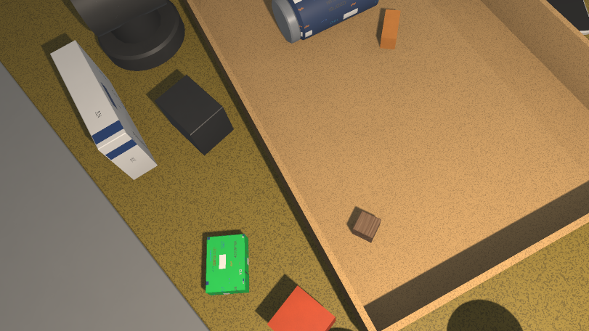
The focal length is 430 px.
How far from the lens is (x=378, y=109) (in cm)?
58.7

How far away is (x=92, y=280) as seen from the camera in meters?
1.178

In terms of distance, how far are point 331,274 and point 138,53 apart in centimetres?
42.0

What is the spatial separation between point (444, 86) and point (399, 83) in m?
0.061

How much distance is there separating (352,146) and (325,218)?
10.6 centimetres

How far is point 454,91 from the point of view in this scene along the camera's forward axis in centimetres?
58.6

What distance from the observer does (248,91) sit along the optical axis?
62.0cm

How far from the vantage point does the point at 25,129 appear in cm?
140.8

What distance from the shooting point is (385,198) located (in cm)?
53.5

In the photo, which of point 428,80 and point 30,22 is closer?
point 428,80

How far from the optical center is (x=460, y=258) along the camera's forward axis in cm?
49.6

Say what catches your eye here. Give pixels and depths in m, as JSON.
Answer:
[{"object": "block", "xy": [390, 29], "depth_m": 0.611}, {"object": "cube", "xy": [301, 321], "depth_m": 0.441}, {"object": "box", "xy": [195, 114], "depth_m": 0.545}]

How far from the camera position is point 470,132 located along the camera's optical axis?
22.00 inches

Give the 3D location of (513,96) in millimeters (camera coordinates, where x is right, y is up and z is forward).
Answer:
(293, 92, 574)

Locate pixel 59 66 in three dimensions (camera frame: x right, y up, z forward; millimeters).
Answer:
(-304, 128, 555)

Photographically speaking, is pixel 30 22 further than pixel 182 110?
Yes

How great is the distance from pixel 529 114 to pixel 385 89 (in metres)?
0.189
